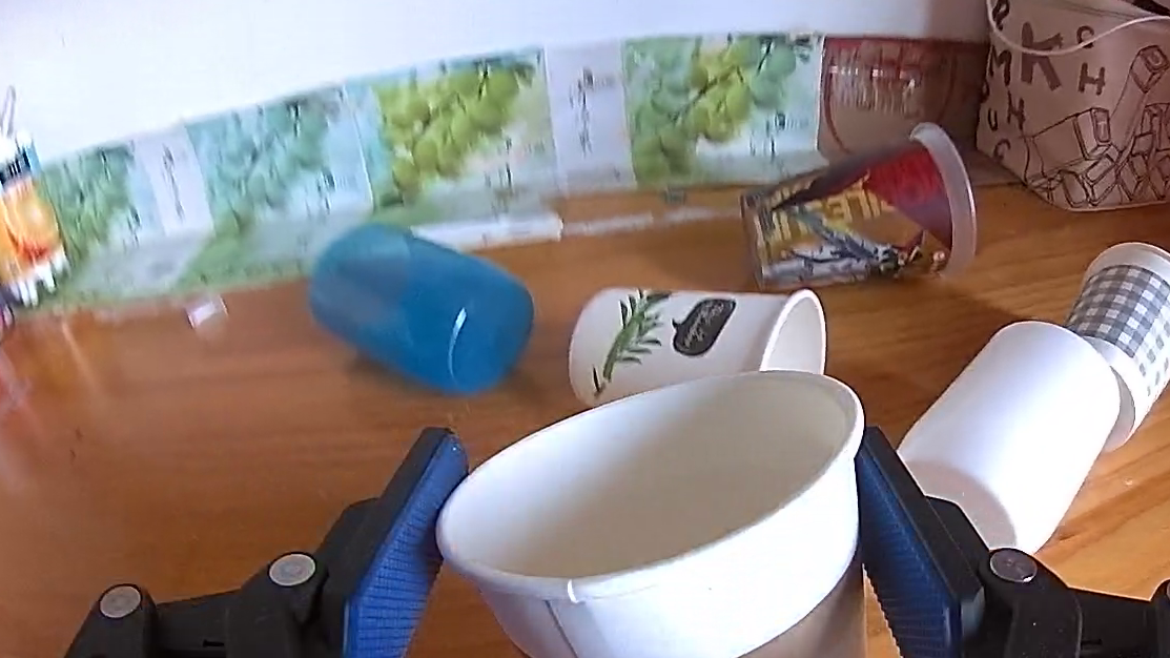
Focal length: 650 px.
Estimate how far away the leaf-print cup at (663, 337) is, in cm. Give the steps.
Actual size ≈ 9.9 cm
Endpoints: (570, 351), (824, 314)
Size in the image = √((824 − 570)² + (351 − 314)²) = 257 px
Distance from the camera = focal length × actual size / size in the image = 650 × 9.9 / 257 = 25.0 cm
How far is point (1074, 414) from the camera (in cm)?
18.4
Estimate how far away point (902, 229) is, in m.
0.308
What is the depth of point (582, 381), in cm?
25.0
